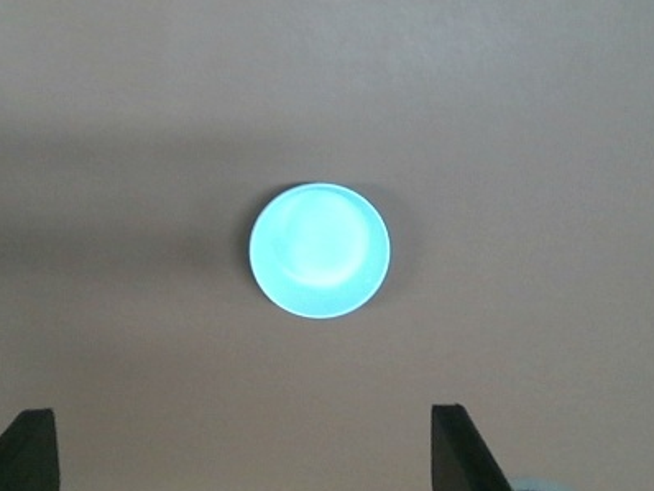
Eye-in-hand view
The blue bowl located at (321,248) — how far ahead of the fingertips along the approach axis (inches)? About 16.1 inches
Does the blue bowl lie left or right of the jaws? Right
